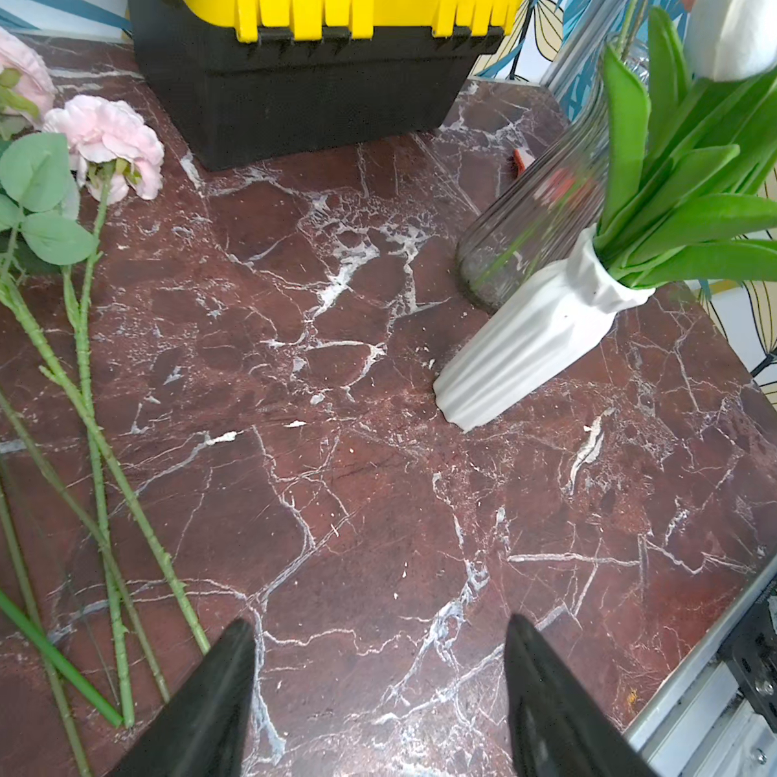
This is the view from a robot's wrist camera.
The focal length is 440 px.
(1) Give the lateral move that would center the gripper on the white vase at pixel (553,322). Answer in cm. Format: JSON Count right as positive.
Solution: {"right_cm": 11}
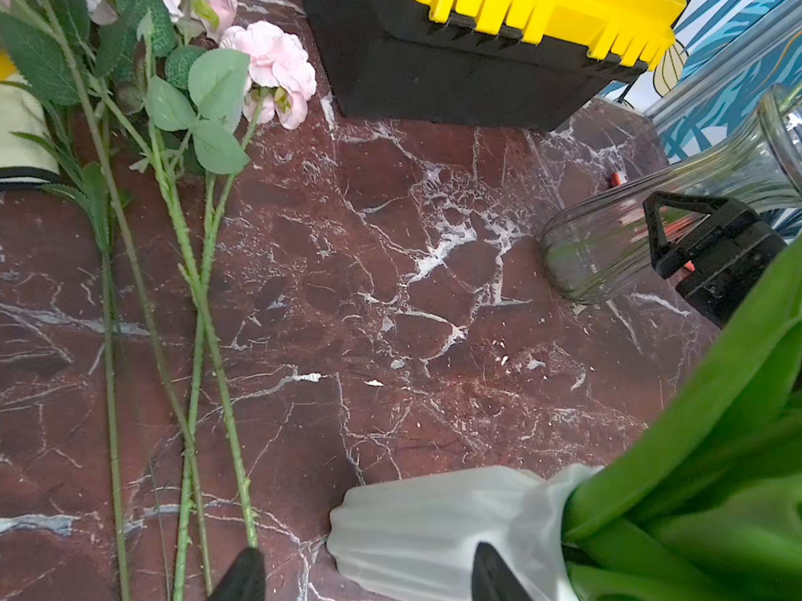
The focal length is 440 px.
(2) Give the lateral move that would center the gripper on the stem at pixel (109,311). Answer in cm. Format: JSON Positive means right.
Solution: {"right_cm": -16}
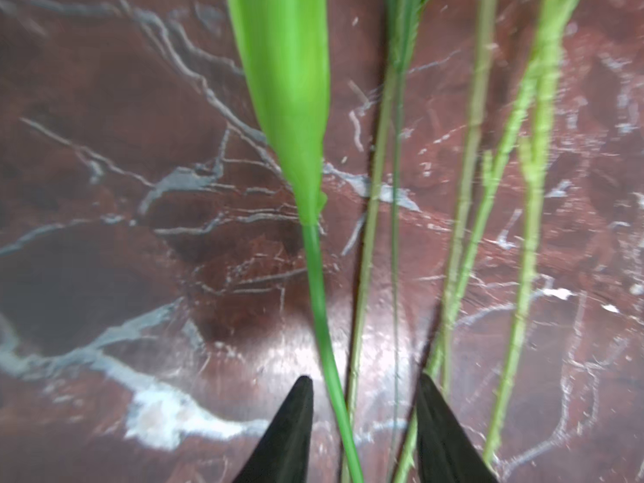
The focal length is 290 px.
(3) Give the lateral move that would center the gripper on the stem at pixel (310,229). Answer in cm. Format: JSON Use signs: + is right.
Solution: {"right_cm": -2}
